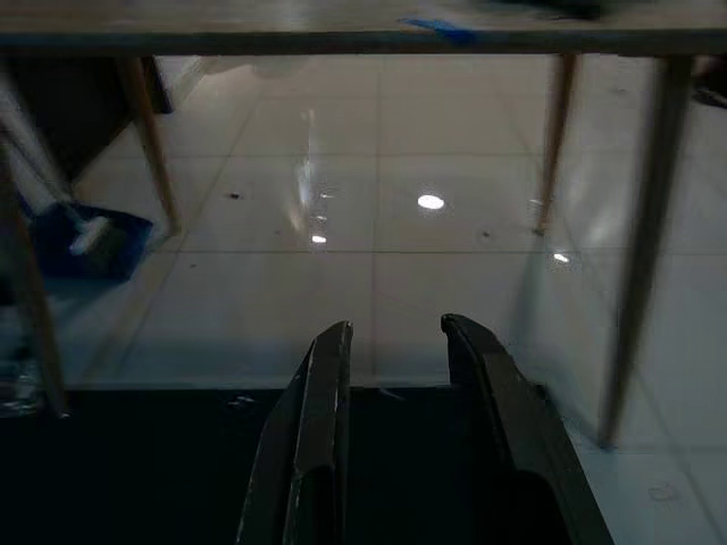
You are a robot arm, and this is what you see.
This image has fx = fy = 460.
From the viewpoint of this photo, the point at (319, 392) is 81 mm away.
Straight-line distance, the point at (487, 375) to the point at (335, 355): 29 mm.
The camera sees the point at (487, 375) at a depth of 83 mm.
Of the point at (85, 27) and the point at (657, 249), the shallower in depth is the point at (85, 27).
